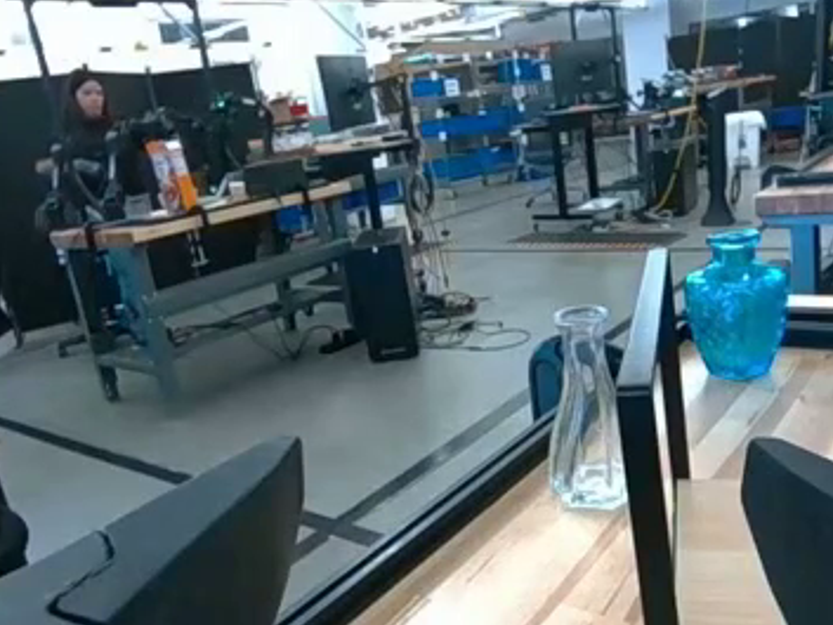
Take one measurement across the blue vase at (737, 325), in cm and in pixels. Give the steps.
Physical size ≈ 13.3 cm
Edge pixels: (737, 229), (737, 378)
Size in the image = 378 − 229 = 149 px
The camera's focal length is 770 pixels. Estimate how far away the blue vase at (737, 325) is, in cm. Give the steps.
Depth = focal length × physical size / size in the image = 770 × 13.3 / 149 = 68.7 cm
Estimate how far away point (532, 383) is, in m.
0.744
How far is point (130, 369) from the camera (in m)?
3.856
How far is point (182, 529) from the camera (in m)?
0.075
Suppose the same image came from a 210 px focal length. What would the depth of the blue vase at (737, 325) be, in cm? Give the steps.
Depth = focal length × physical size / size in the image = 210 × 13.3 / 149 = 18.7 cm
